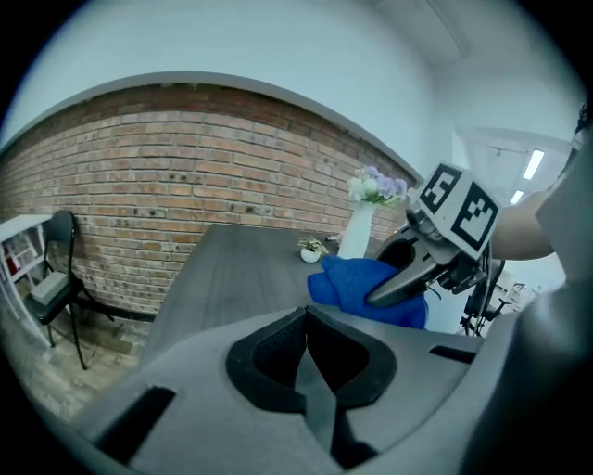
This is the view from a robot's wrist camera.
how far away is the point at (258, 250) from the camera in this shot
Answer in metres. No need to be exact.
Approximately 0.47 m.
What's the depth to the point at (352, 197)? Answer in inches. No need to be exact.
The camera is 16 in from the point at (352, 197).
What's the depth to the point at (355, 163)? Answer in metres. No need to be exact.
I'd estimate 0.83 m.
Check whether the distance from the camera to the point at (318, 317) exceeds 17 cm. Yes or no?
No
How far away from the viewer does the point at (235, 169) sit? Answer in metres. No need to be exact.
I'd say 0.60 m.
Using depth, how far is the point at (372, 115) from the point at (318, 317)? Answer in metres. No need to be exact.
About 1.04 m, straight-line.
